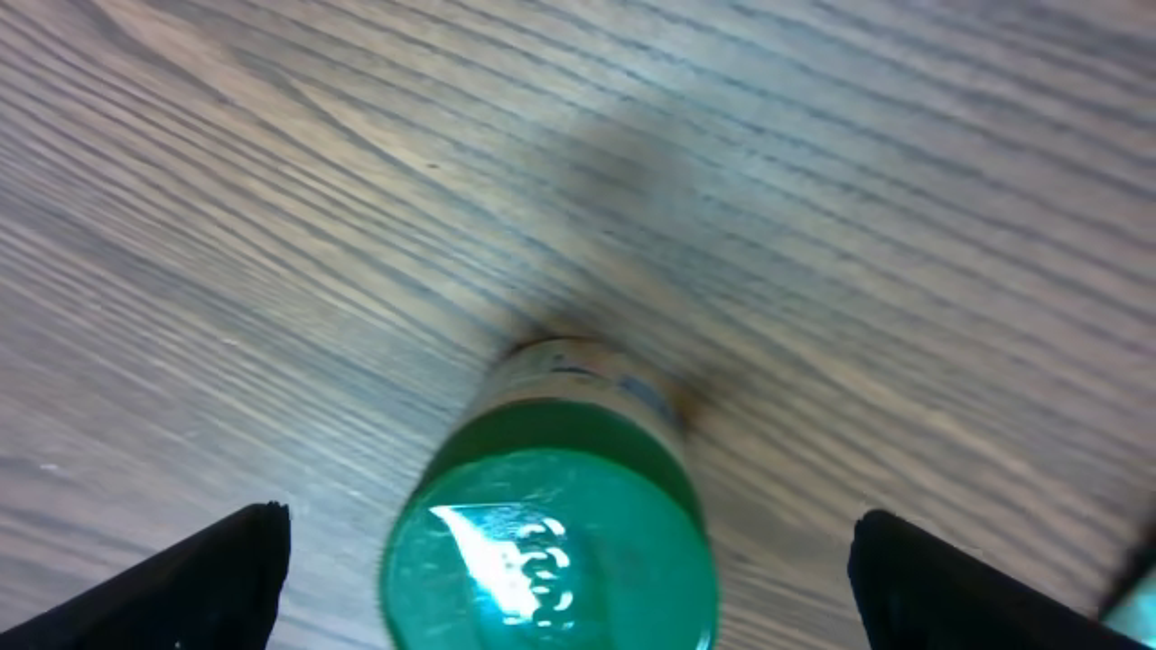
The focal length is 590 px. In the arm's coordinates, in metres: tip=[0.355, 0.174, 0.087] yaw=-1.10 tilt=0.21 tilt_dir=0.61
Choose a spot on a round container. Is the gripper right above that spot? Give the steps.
Round container: pixel (548, 551)
Where the gripper would land: (574, 504)
Error right in the image ≈ -0.004 m
Error up in the image ≈ -0.008 m
Image right, in the arm's axes = (cos(yaw), sin(yaw)) = (cos(-1.10), sin(-1.10)) = (0.454, -0.891)
Image up, in the arm's axes = (-sin(yaw), cos(yaw)) = (0.891, 0.454)
Move = error right * image right + error up * image up = -0.004 * (0.454, -0.891) + (-0.008) * (0.891, 0.454) = (-0.009, 0.000) m
Goal = tip + move = (0.355, 0.174) + (-0.009, 0.000) = (0.346, 0.174) m
Distance to move = sqrt((-0.009)^2 + 0.000^2) = 0.009 m
Lined up (within 0.02 m)? 0.009 < 0.02, so yes
